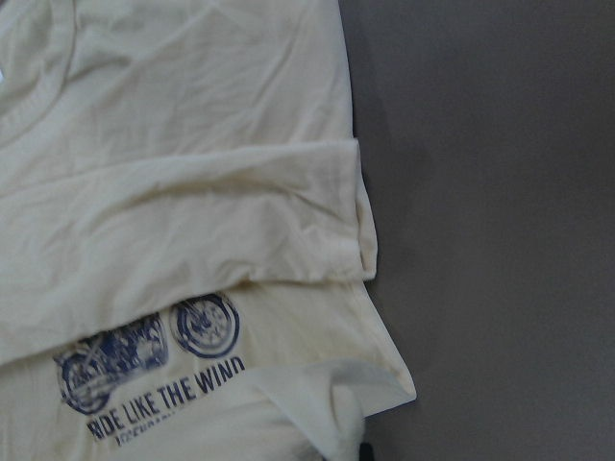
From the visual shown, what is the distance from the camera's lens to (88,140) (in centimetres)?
32.2

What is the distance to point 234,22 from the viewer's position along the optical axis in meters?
0.284

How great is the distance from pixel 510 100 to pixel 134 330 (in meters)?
0.302

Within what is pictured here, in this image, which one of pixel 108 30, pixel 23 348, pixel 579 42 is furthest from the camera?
pixel 23 348

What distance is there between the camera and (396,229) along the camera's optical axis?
286 mm

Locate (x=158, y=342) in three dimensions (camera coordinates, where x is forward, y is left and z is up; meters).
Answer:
(0.331, 0.112, -0.084)

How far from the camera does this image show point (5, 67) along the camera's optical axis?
1.087 ft

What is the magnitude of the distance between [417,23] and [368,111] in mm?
58

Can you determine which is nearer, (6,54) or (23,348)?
(6,54)

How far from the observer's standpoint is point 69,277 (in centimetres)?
34.0

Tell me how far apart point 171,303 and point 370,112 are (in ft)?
0.637

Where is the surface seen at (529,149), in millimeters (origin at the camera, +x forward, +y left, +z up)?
(262, -131, 47)

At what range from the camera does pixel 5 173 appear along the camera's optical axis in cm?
34.3

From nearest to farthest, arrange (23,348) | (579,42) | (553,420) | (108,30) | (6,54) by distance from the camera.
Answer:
(579,42), (553,420), (108,30), (6,54), (23,348)

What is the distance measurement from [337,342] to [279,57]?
0.632 ft

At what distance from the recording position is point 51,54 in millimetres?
321

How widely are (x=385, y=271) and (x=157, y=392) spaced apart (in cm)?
19.6

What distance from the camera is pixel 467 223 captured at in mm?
276

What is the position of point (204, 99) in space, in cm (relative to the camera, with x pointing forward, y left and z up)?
(29.9, 7.0, 8.7)

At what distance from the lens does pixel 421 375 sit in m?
0.294

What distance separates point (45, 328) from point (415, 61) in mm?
338

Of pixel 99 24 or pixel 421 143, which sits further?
pixel 99 24

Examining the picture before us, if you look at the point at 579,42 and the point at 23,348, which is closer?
the point at 579,42
